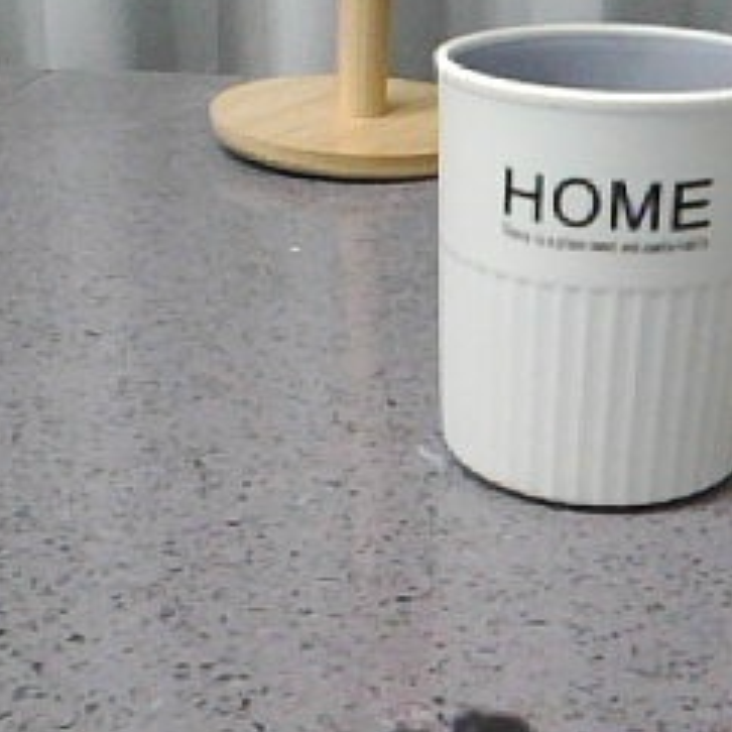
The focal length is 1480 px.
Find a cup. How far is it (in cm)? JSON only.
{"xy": [621, 261], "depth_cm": 30.4}
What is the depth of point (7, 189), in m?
0.56
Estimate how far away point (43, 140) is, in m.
0.63
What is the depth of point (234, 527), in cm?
32.2
